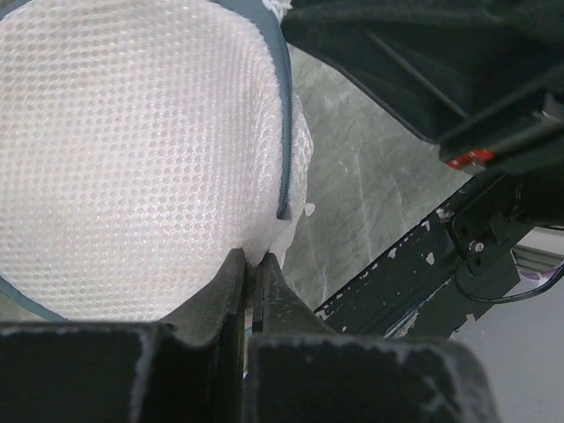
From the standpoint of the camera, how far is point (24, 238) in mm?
164

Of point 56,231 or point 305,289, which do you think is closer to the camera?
point 56,231

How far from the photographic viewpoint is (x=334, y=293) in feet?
1.035

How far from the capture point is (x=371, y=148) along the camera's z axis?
0.310 m

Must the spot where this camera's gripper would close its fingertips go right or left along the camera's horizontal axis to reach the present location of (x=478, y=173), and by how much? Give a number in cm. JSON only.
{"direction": "right", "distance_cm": 8.9}

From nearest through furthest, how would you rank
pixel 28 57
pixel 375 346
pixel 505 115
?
pixel 375 346, pixel 505 115, pixel 28 57

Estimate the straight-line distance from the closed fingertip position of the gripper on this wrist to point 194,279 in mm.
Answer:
32

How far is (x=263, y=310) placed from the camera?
3.42 inches

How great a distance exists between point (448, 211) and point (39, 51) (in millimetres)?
319

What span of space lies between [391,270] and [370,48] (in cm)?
22.9

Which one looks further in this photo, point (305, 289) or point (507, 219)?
point (507, 219)

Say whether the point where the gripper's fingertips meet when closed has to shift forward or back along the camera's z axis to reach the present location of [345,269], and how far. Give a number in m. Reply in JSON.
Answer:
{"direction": "forward", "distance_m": 0.167}

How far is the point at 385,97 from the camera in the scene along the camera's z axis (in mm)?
157

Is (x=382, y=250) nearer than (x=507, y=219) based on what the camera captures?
Yes

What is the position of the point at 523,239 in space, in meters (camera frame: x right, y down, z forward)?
(0.235, 0.027, 0.373)

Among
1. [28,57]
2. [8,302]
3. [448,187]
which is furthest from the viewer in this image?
[448,187]

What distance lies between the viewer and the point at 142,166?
162mm

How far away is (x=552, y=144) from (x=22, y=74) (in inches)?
7.85

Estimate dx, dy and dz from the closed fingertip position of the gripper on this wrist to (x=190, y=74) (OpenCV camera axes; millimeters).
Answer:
(-27, -74, 5)

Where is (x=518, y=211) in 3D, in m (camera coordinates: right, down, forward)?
(0.222, 0.000, 0.360)

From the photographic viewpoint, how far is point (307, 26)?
14.4 cm

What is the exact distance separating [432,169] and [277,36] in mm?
232

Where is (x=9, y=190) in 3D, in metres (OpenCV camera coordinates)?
(-0.118, -0.009, 0.160)

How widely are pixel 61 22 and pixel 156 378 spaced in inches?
6.52

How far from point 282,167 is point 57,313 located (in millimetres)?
126

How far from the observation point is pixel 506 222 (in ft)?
1.175

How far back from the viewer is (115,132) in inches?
6.35
